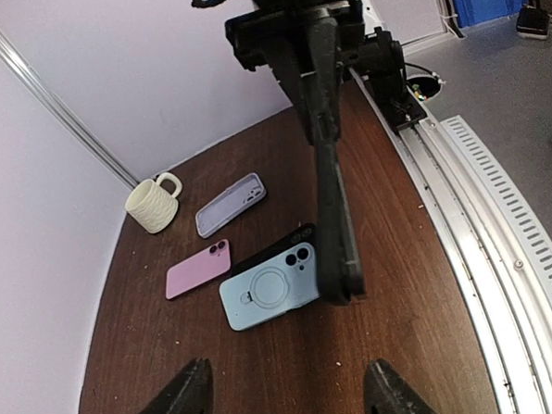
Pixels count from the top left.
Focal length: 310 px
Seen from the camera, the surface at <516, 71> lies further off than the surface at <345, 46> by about 20.6 cm.
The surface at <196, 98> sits 76.0 cm from the camera.
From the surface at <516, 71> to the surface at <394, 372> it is 63.1 cm.
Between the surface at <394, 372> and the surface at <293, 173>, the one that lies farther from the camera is the surface at <293, 173>.
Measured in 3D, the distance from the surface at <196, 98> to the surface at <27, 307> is 63.9 cm.
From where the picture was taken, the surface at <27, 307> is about 48.6 cm away.
